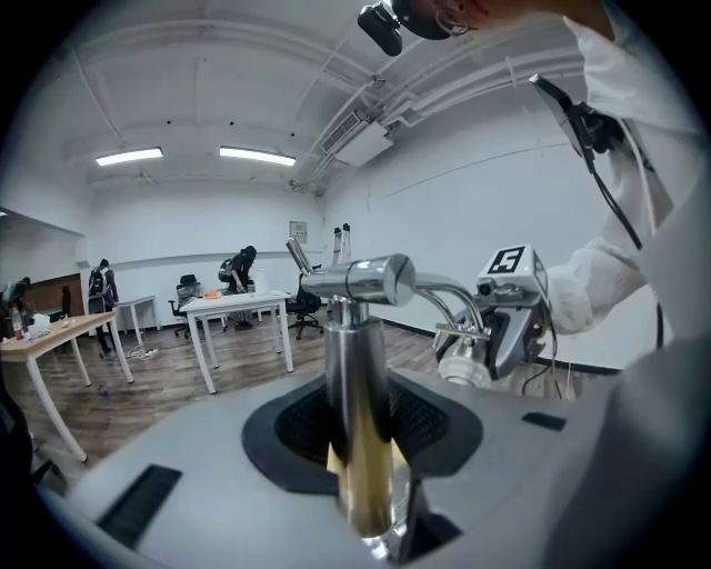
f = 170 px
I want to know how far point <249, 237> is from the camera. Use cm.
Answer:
335.7
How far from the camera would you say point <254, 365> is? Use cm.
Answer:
158.1
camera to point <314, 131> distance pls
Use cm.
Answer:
232.2
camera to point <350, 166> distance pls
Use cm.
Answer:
321.4
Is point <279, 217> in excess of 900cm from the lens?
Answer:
no
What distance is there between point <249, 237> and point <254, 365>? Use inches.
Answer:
117.0
